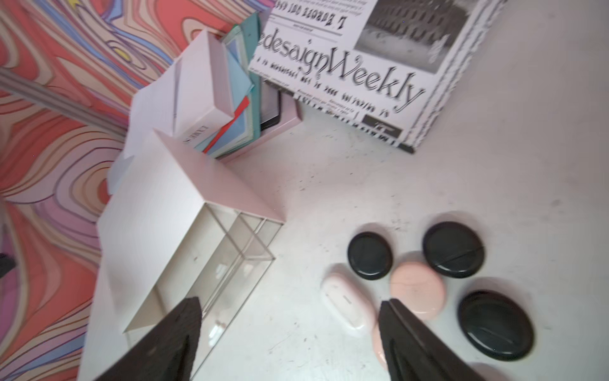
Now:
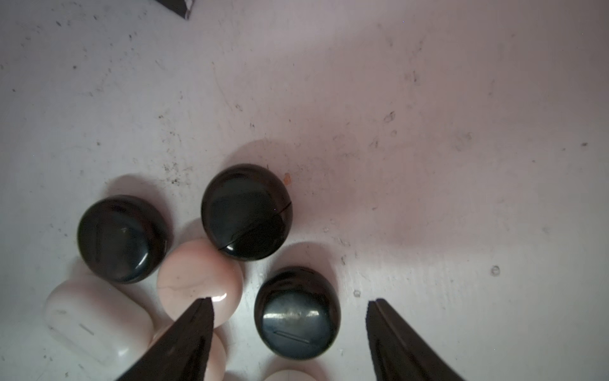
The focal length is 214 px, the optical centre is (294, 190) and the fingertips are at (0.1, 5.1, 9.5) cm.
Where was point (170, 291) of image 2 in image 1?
[402, 285]
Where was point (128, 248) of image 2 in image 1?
[377, 258]
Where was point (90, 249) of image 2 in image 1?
[355, 256]
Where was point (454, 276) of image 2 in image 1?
out of view
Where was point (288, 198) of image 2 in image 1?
[482, 243]
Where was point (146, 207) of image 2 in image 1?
[383, 239]
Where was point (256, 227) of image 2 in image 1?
[460, 256]
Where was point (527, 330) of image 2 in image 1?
out of view
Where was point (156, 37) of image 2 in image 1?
[395, 162]
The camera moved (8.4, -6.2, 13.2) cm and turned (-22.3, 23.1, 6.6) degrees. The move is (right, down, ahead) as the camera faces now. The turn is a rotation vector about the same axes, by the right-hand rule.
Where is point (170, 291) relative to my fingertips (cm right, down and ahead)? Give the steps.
Match in image 1: (402, 285)
Lens distortion: small
Corrected for the turn = (402, 285) rotated by (22.3, -23.1, -6.6) degrees = (307, 184)
Parallax in x = 307 - 170 = 137 px
Pixels from centre = 307 - 294 = 13 px
Depth = (focal length * move right - pixels from centre * move ahead) / parallax = (214 * 8.4 - 13 * 13.2) / 137 = (1797.6 - 171.6) / 137 = 1626 / 137 = 11.9 cm
Right of the camera ~ -6.9 cm
Down from the camera ~ 5.3 cm
From the fingertips = (right, down, depth) - fingertips = (-6.9, 5.3, 11.9) - (0.1, 5.1, 9.5) = (-7.0, 0.2, 2.4) cm
Between the fingers? no
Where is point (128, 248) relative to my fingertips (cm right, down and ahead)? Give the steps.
Match in image 1: (377, 258)
Lens distortion: small
Corrected for the turn = (377, 258) rotated by (22.3, -23.1, -6.6) degrees = (287, 166)
Parallax in x = 287 - 128 = 159 px
Pixels from centre = 287 - 294 = -7 px
Depth = (focal length * move right - pixels from centre * move ahead) / parallax = (214 * 8.4 - (-7) * 13.2) / 159 = (1797.6 - (-92.4)) / 159 = 1890 / 159 = 11.9 cm
Right of the camera ~ -9.2 cm
Down from the camera ~ 3.0 cm
From the fingertips = (right, down, depth) - fingertips = (-9.2, 3.0, 11.9) - (0.1, 5.1, 9.5) = (-9.3, -2.1, 2.4) cm
Between the fingers? no
